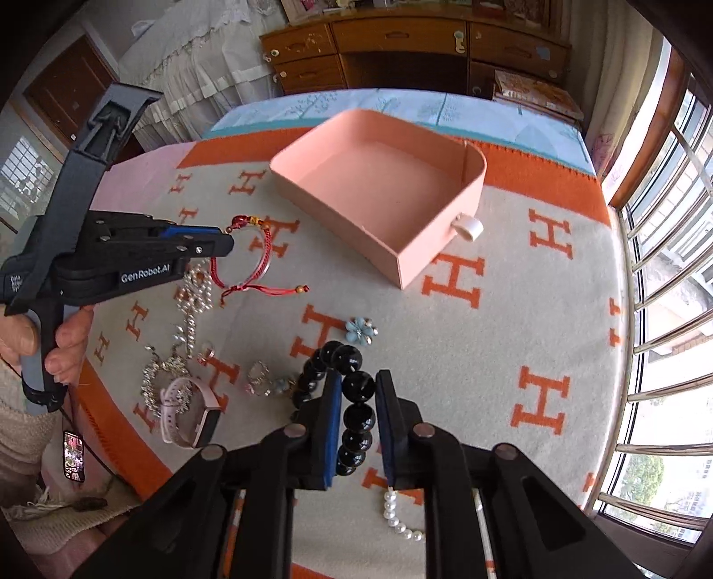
How far does the camera sit from the spot at (225, 343) (mm)?
223mm

How far does the spot at (204, 248) sit from the spot at (557, 395) (mm)?
277mm

How far away from the viewer does the spot at (557, 395) sit (mm)?
153mm

how far between the spot at (225, 343) and the spot at (162, 130)
[mm]
1978mm

Is the distance from the camera to the spot at (256, 302) smaller than the distance from the camera to the spot at (162, 130)? Write 1 for yes and 0 for no.
1

Is the distance from the camera to the spot at (318, 78) smaller than the distance from the camera to the spot at (204, 248)? Write 1 for yes and 0 for no.
0

distance camera the spot at (224, 362)
[mm]
216mm

If I drew a straight line from the spot at (318, 78) to the spot at (256, 302), how long would it be (mm)?
1156mm

